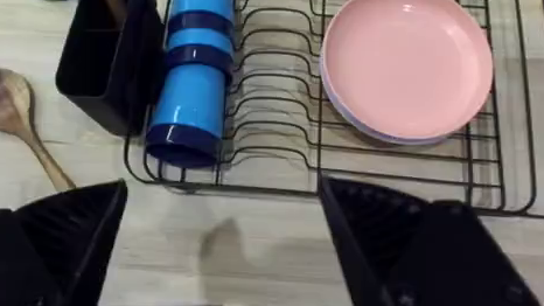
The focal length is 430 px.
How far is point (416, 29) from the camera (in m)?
0.480
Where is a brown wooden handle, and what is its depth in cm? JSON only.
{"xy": [116, 4], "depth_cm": 43.0}
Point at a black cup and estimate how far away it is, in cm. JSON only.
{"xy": [113, 68], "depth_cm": 37.5}
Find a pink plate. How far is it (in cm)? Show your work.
Position in the image: (406, 62)
Opposite edges: (324, 39), (489, 86)
Apparent span = sqrt((489 - 324)**2 + (86 - 39)**2) = 172 px
Real span ~ 17.7 cm
Distance from the camera = focal length * real span / apparent span = 430 * 17.7 / 172 = 44.2 cm
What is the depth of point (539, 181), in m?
0.471
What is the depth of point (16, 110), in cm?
51.2
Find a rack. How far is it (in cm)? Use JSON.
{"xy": [503, 161], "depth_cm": 47.6}
